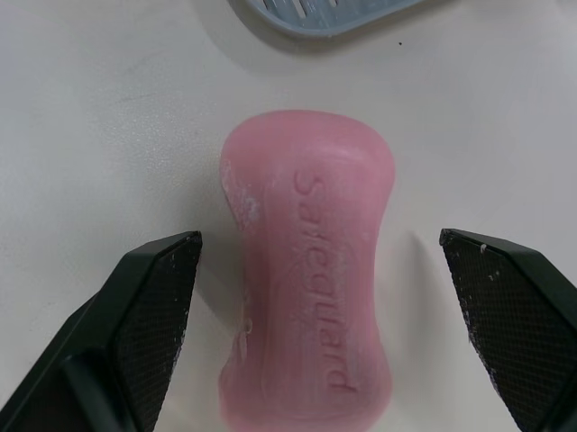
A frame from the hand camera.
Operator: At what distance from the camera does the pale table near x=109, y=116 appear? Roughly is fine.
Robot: approx. 4 inches
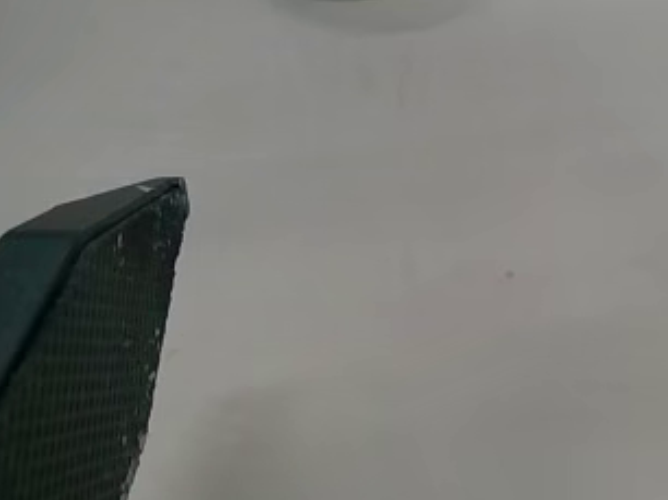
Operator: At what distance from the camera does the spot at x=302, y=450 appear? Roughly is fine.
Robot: approx. 5 inches
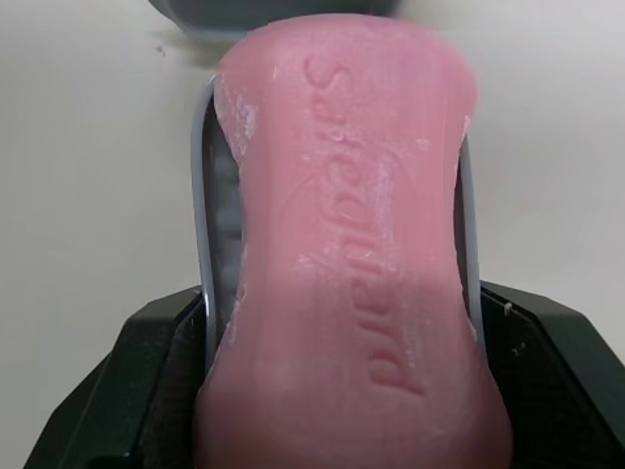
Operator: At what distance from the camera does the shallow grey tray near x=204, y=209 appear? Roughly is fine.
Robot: approx. 4 inches
